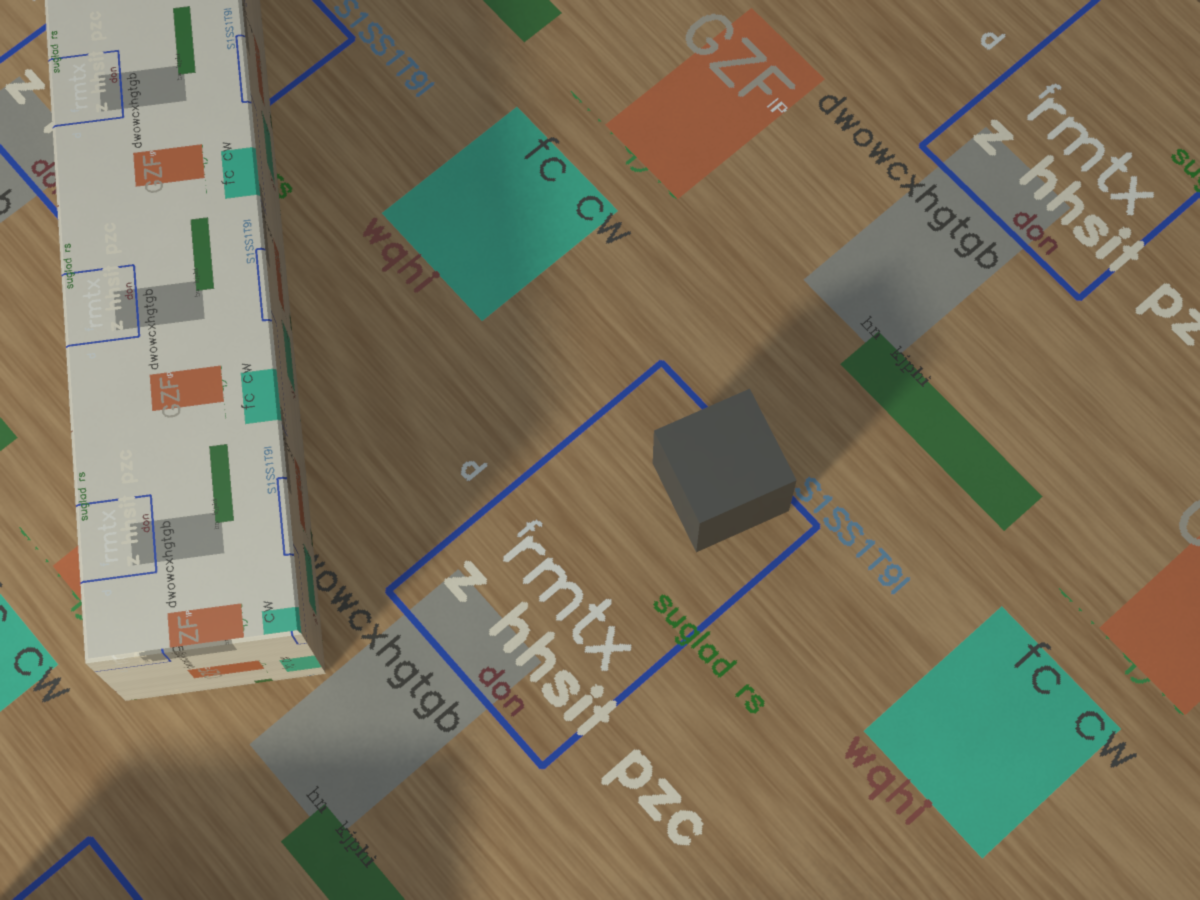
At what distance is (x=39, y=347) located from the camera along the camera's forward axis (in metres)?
0.540

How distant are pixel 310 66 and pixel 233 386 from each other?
0.371 feet

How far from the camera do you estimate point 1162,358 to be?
1.758ft

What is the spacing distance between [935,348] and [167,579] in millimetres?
198

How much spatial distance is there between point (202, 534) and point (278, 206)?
0.344 ft

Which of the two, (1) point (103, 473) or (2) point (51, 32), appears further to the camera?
(2) point (51, 32)

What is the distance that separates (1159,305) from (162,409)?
248mm

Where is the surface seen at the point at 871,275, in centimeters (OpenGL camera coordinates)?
(6.9, 4.4, -54.4)

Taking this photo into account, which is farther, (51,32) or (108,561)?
(51,32)

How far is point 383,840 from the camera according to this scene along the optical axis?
1.641ft

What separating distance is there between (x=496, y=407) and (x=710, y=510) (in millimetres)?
67

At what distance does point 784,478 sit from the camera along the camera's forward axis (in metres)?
0.501

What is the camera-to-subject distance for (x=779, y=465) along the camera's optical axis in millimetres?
502

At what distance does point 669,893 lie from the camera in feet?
1.626

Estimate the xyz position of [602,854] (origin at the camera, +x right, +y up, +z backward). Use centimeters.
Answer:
(0.1, -9.4, -49.9)

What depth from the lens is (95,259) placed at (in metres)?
0.502

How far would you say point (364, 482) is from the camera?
528 millimetres

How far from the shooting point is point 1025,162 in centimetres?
55.3

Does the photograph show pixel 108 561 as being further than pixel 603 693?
No

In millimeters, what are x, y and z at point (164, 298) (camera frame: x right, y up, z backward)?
(-101, 35, -499)
